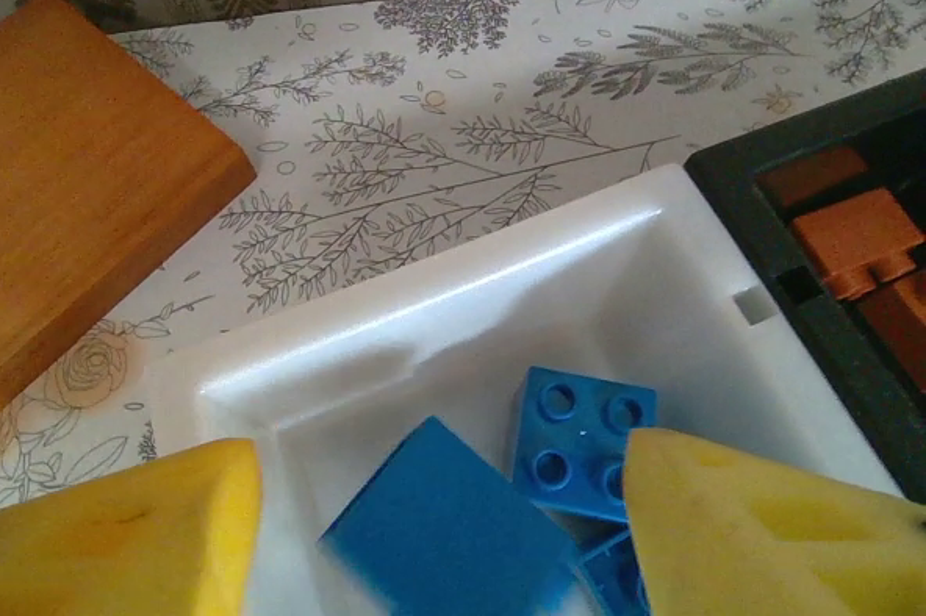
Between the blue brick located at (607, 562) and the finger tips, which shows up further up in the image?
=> the finger tips
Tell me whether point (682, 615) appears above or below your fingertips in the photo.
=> below
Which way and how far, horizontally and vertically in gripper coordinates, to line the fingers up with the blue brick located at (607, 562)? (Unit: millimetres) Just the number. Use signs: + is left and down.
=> [-42, 65]
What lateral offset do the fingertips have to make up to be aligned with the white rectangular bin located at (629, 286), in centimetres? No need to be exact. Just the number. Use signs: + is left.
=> -5
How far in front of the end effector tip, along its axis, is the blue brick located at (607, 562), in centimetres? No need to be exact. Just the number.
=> 3
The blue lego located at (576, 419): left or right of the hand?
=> right
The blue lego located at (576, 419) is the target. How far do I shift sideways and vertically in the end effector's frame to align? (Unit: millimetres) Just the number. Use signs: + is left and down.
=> [-33, 31]
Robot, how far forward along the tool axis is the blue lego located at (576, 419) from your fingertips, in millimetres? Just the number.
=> 44
